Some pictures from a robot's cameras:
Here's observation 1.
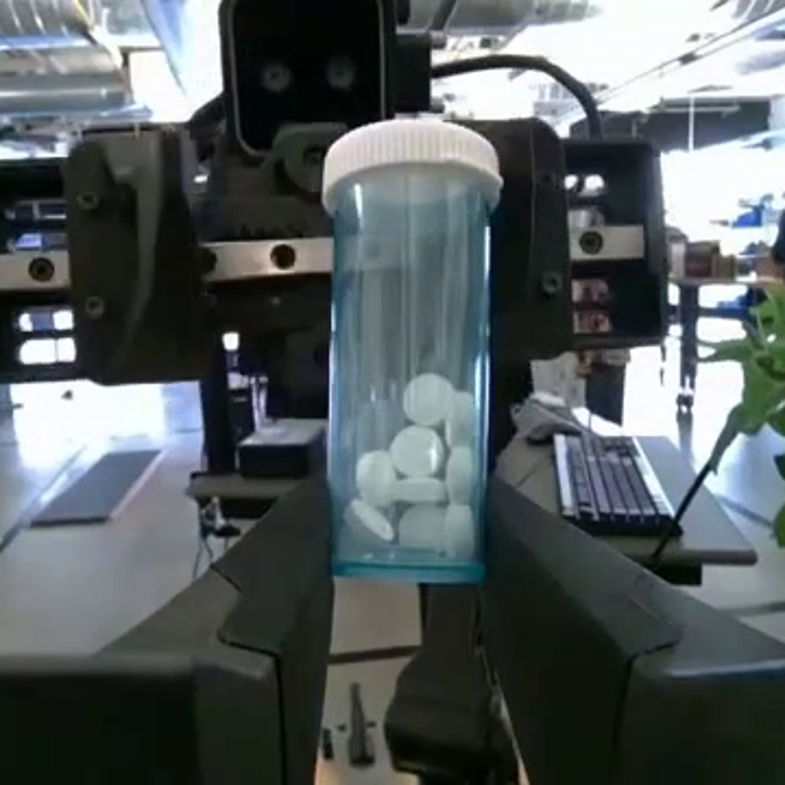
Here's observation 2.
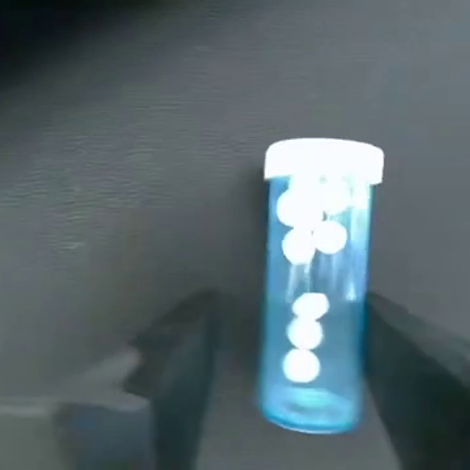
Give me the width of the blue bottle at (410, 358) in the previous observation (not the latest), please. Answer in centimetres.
about 2.3 centimeters
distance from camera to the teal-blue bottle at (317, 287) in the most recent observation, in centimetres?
about 8.8 centimeters
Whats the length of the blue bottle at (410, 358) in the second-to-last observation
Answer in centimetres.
about 6.5 centimeters
